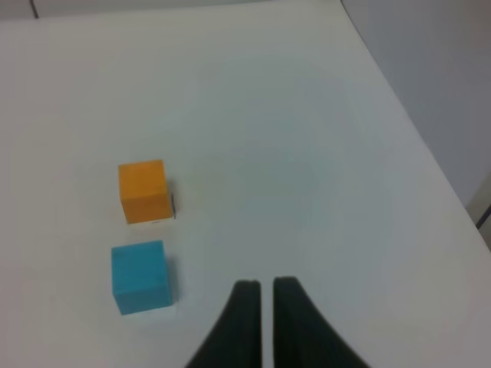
side offset from the jaws to the blue cube located at (140,280) - 0.078 meters left
depth reading for the orange block located at (143,195) - 0.410 meters
the orange block located at (143,195) left/right of gripper - Left
remaining stroke from fingertips to the blue cube located at (140,280) - 0.207 meters
